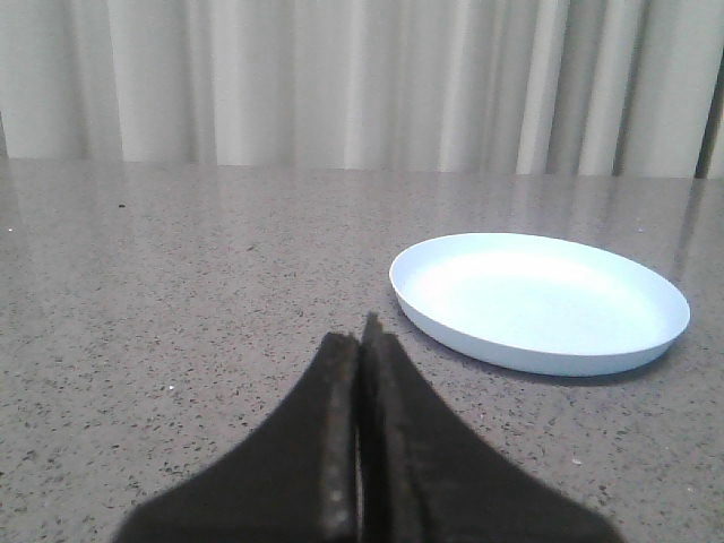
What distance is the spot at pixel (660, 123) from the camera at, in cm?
About 76 centimetres
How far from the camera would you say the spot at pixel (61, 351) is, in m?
About 0.31 metres
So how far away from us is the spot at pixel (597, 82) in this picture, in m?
About 0.74 metres
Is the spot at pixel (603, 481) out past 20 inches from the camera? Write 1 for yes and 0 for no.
0
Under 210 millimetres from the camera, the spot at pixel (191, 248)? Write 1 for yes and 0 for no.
0
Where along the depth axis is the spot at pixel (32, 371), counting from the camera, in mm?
About 287 millimetres
